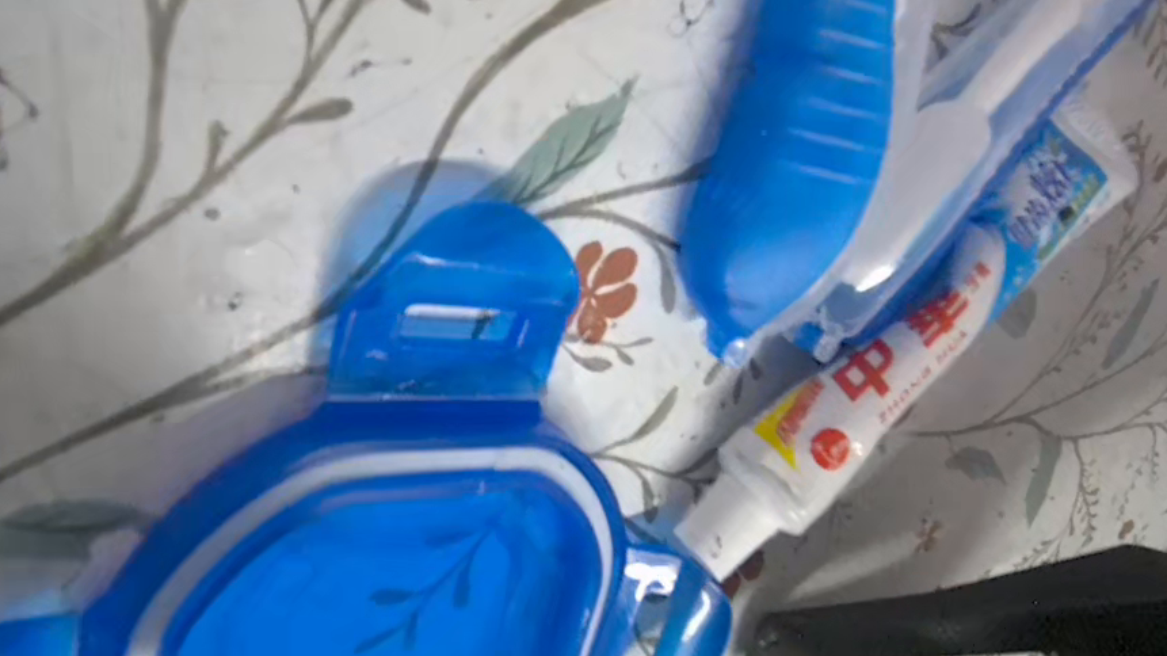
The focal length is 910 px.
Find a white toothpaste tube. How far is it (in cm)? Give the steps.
Location: (797, 452)
Edges: (695, 556), (1115, 136)
Apparent size = √((1115 − 695)² + (556 − 136)²) = 594 px
Real size ≈ 10.5 cm
Distance = focal length × real size / apparent size = 910 × 10.5 / 594 = 16.1 cm
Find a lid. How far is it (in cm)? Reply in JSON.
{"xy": [346, 648], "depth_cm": 12.4}
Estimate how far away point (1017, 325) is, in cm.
19.9
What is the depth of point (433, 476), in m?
0.120
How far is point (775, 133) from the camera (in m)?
0.125
